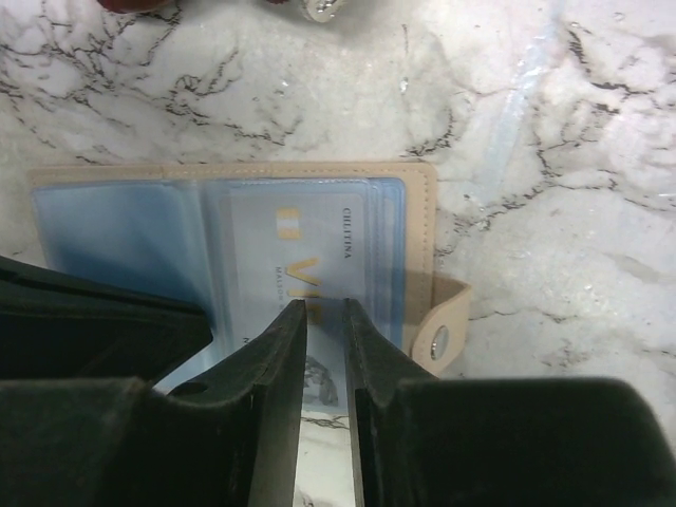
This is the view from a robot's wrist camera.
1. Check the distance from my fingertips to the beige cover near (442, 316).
0.046 metres
